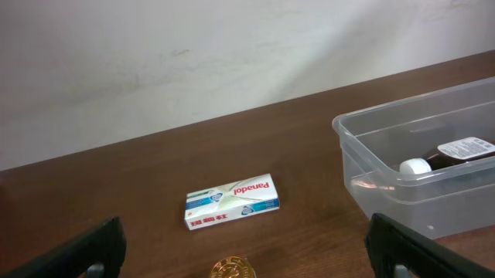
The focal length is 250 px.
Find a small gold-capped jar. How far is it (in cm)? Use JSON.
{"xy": [229, 265], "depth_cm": 21.7}
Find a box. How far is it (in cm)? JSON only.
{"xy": [241, 199], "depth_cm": 32.6}
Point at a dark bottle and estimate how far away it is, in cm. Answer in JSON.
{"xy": [469, 149], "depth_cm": 30.1}
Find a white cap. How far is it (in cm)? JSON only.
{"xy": [414, 166], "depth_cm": 28.5}
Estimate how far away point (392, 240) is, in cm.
7.9
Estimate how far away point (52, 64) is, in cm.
53.7
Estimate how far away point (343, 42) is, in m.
0.597
